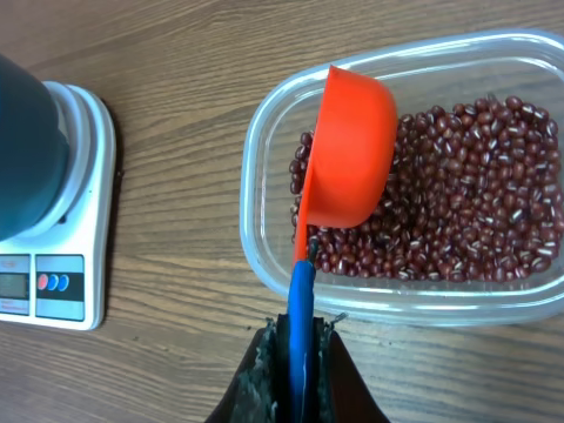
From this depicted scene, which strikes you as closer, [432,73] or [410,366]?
[432,73]

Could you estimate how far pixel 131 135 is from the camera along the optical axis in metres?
0.358

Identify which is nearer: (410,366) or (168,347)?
(410,366)

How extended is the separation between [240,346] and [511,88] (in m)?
0.224

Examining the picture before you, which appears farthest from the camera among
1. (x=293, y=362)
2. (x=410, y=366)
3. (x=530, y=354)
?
(x=410, y=366)

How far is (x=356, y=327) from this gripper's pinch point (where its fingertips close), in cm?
14.6

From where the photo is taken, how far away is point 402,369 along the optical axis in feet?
0.701

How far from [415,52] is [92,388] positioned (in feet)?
1.145

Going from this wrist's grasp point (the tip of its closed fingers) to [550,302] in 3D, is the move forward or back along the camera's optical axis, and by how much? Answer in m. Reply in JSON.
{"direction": "forward", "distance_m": 0.033}

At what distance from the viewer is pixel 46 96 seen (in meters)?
0.313

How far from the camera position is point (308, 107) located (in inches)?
7.86

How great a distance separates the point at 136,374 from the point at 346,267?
8.11 inches

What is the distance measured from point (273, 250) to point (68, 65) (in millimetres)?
367

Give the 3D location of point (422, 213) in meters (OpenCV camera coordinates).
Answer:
(0.074, 0.001, 0.197)

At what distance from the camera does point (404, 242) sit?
198mm

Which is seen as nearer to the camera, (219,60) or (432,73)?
(432,73)

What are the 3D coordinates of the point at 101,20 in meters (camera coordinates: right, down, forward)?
(-0.188, -0.200, 0.410)

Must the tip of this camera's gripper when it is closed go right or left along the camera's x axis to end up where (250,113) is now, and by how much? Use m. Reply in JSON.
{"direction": "left", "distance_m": 0.030}

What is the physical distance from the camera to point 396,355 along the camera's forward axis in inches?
8.52

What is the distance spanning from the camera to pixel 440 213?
19.3cm

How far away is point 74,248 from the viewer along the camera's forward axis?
33.5cm

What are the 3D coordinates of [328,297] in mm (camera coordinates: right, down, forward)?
(21, 39, 170)

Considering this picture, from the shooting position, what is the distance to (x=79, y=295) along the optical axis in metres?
0.329

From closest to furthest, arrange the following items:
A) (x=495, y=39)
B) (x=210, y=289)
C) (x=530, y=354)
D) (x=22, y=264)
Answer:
(x=495, y=39) < (x=530, y=354) < (x=210, y=289) < (x=22, y=264)

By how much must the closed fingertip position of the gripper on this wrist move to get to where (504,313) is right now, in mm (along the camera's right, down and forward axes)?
(76, 4, 41)

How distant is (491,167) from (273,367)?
0.161 meters
